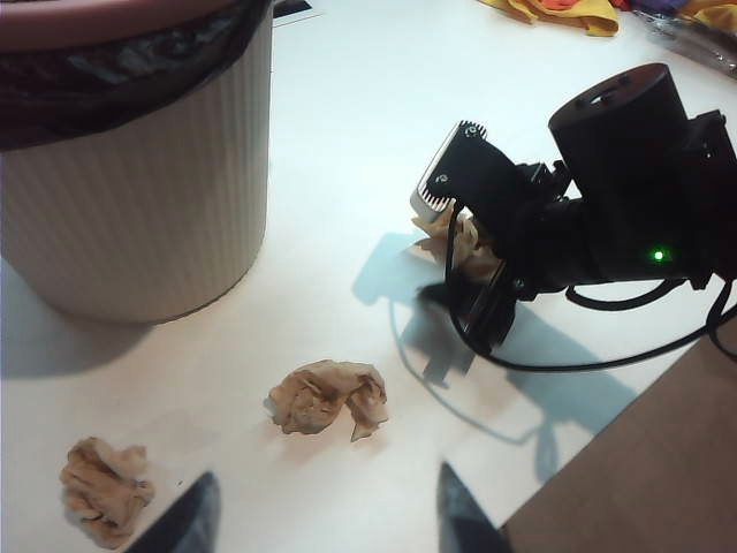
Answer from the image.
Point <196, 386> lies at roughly 0.369 m from the camera.
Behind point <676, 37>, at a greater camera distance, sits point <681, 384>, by 0.579 m.
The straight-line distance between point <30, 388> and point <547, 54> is 0.647 m.
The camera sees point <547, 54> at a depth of 0.660 m.
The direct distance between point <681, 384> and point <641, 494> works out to 0.315 m.
